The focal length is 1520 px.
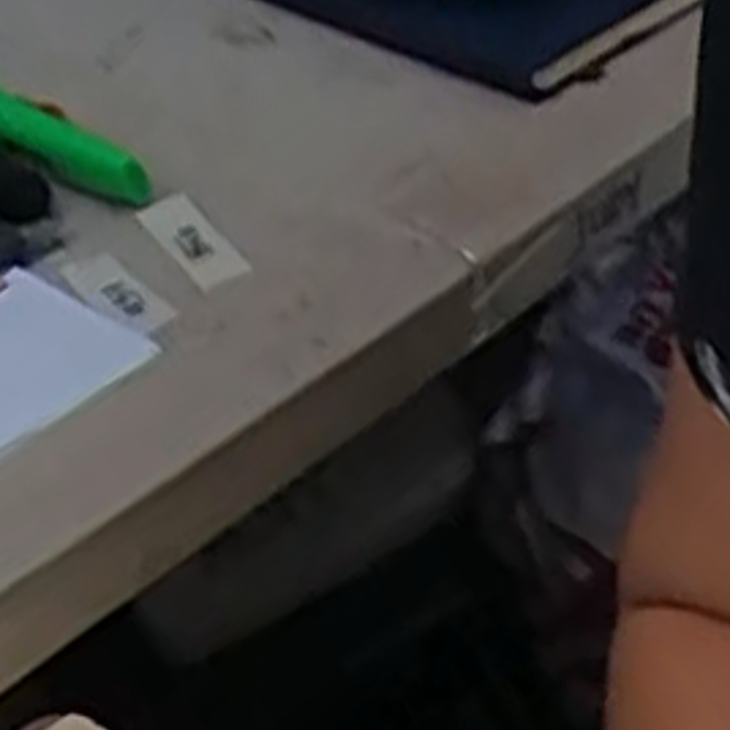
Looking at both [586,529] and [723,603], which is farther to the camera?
[586,529]

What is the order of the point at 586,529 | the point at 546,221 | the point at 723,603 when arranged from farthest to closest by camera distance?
the point at 586,529 > the point at 546,221 > the point at 723,603

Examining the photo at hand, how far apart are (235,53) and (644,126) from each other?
17.5cm

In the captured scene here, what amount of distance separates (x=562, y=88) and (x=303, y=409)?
0.617ft

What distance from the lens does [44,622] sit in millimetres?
415

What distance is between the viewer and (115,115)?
0.60 m

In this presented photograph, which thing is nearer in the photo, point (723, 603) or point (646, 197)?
point (723, 603)

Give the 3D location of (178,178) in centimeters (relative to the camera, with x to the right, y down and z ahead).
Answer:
(-6.5, -6.5, 55.0)

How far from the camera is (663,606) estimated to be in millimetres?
394

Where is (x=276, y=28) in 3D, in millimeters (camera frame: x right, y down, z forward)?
(-36, -138, 641)

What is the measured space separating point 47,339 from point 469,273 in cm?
13.8

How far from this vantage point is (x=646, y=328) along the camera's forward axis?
775mm

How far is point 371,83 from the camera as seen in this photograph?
2.015 ft

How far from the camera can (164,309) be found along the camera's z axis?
1.609ft

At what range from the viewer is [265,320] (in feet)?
1.57

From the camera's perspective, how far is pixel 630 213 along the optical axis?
1.841 ft

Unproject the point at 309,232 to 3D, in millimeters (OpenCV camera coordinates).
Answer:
(-18, -44, 521)

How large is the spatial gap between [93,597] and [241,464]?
0.06 meters

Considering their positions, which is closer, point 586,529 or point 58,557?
point 58,557

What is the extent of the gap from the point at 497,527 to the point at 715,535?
40.8cm

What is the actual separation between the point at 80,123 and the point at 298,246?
0.12 m

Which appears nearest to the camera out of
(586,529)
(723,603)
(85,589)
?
(723,603)

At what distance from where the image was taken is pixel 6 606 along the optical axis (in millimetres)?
403
